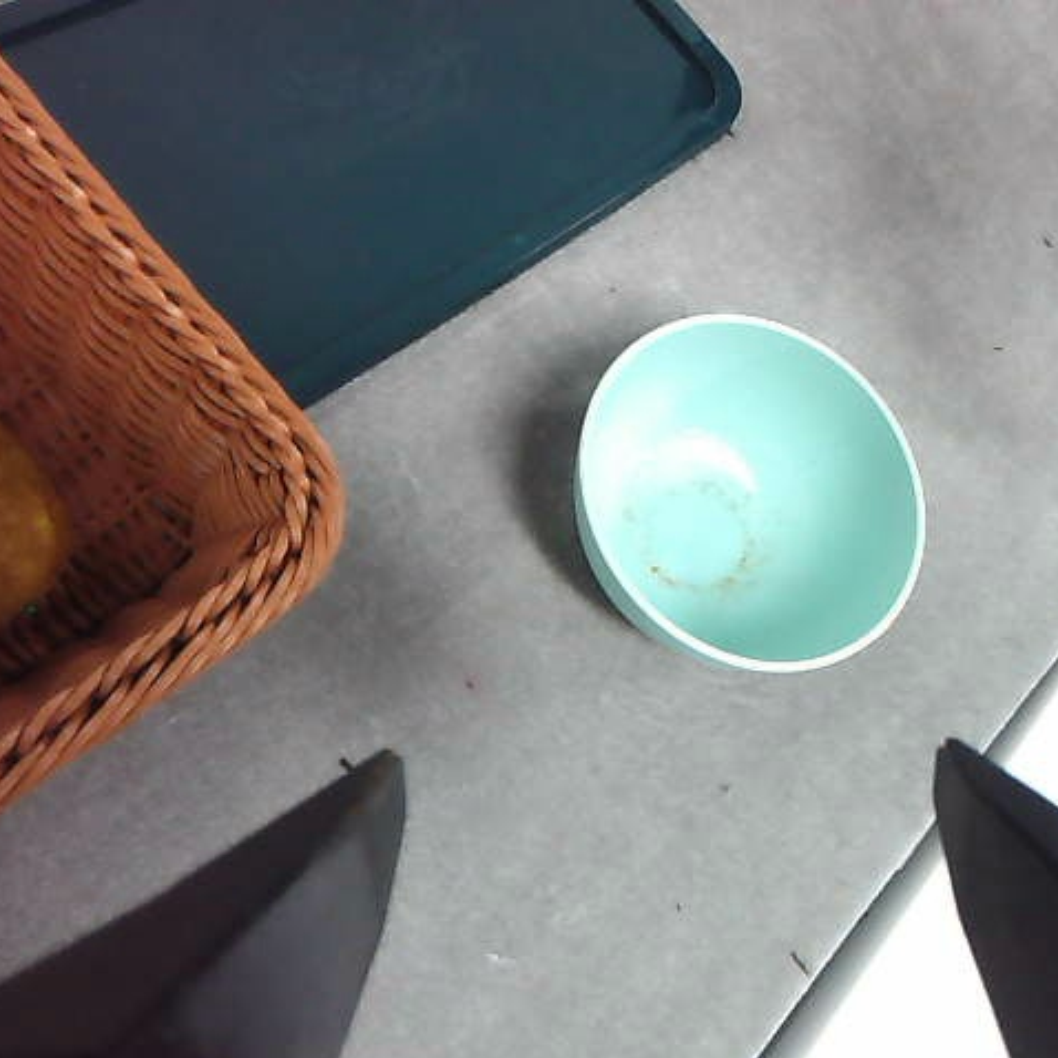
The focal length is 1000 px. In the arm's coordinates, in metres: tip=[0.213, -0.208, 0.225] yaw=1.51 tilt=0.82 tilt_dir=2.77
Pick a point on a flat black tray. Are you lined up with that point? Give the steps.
Flat black tray: pixel (390, 156)
Spot straight below the gripper: (470, 894)
Gap right in the image ~ -0.050 m
Gap up in the image ~ 0.249 m
Image right, in the arm's axes = (cos(yaw), sin(yaw)) = (cos(1.51), sin(1.51)) = (0.061, 0.998)
Image up, in the arm's axes = (-sin(yaw), cos(yaw)) = (-0.998, 0.061)
Move = gap right * image right + gap up * image up = -0.050 * (0.061, 0.998) + 0.249 * (-0.998, 0.061) = (-0.252, -0.035) m
New position = tip + move = (0.213, -0.208) + (-0.252, -0.035) = (-0.039, -0.243) m
Distance to move = sqrt((-0.252)**2 + (-0.035)**2) = 0.254 m
Lined up (within 0.02 m)? 0.254 >= 0.02, so no
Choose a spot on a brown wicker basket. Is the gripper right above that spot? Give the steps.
Brown wicker basket: pixel (129, 488)
Spot straight below the gripper: (470, 894)
Gap right in the image ~ -0.110 m
Gap up in the image ~ 0.109 m
Image right, in the arm's axes = (cos(yaw), sin(yaw)) = (cos(1.51), sin(1.51)) = (0.061, 0.998)
Image up, in the arm's axes = (-sin(yaw), cos(yaw)) = (-0.998, 0.061)
Move = gap right * image right + gap up * image up = -0.110 * (0.061, 0.998) + 0.109 * (-0.998, 0.061) = (-0.115, -0.103) m
New position = tip + move = (0.213, -0.208) + (-0.115, -0.103) = (0.098, -0.311) m
Distance to move = sqrt((-0.115)**2 + (-0.103)**2) = 0.154 m
Lined up (within 0.02 m)? 0.154 >= 0.02, so no
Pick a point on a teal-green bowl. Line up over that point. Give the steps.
Teal-green bowl: pixel (751, 494)
Spot straight below the gripper: (470, 894)
Gap right in the image ~ 0.094 m
Gap up in the image ~ 0.142 m
Image right, in the arm's axes = (cos(yaw), sin(yaw)) = (cos(1.51), sin(1.51)) = (0.061, 0.998)
Image up, in the arm's axes = (-sin(yaw), cos(yaw)) = (-0.998, 0.061)
Move = gap right * image right + gap up * image up = 0.094 * (0.061, 0.998) + 0.142 * (-0.998, 0.061) = (-0.136, 0.102) m
New position = tip + move = (0.213, -0.208) + (-0.136, 0.102) = (0.077, -0.106) m
Distance to move = sqrt((-0.136)**2 + 0.102**2) = 0.170 m
Lined up before moving (within 0.02 m)? 0.170 >= 0.02, so no
